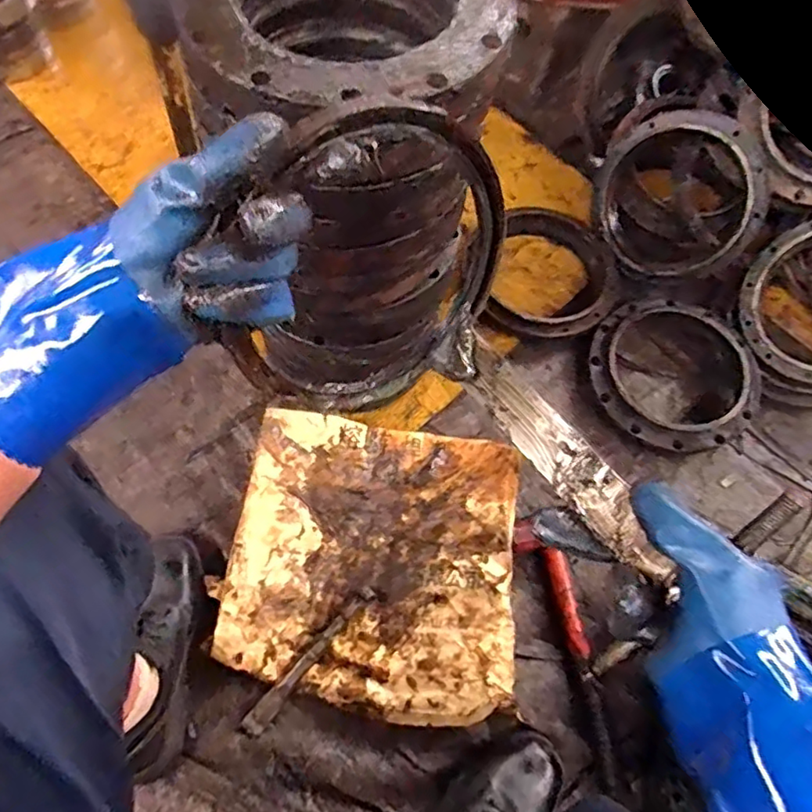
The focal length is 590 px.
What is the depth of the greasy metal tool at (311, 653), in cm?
72.2
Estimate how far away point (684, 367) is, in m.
0.869
